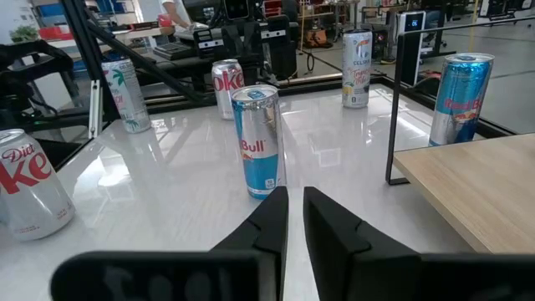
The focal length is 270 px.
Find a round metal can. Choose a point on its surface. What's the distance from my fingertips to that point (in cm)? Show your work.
Where the fingertips would meet: at (296, 198), depth ≈ 10.9 cm
Round metal can: at (357, 38), depth ≈ 54.3 cm
Forward = object depth − fingertip depth = 54.3 − 10.9 = 43.4 cm
Right of the fingertips ≈ 16.5 cm
Down from the fingertips ≈ -24.7 cm
Distance = √(forward² + right² + down²) = √(43.4² + 16.5² + (-24.7)²) = 52.6 cm
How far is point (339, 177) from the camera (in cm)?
38.4
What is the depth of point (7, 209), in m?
0.302
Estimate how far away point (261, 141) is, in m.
0.305
